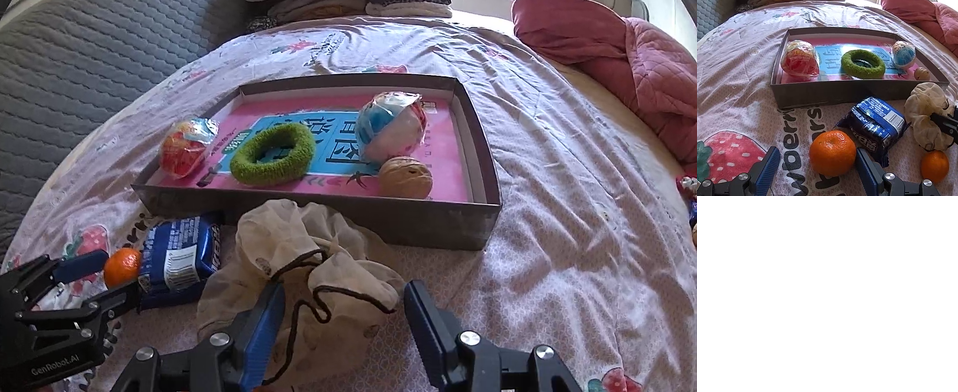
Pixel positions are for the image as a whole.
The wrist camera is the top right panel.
Width across the larger orange at (832, 153), please. Tell me briefly.
About 39 millimeters across.

Who's closer to the camera, the larger orange at (832, 153) or the red wrapped ball at (799, 62)? Tell me briefly.
It's the larger orange.

Compute the norm of the vector from the larger orange at (832, 153) to the red wrapped ball at (799, 62). Tell me briefly.
Approximately 120 millimeters.

